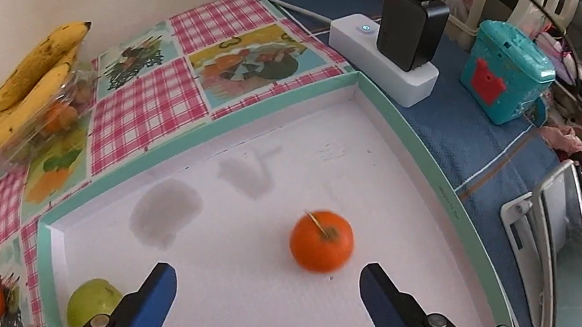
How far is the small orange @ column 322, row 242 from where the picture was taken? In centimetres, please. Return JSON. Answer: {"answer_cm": 13.4}
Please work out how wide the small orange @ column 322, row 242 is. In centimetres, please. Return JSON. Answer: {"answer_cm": 3.5}
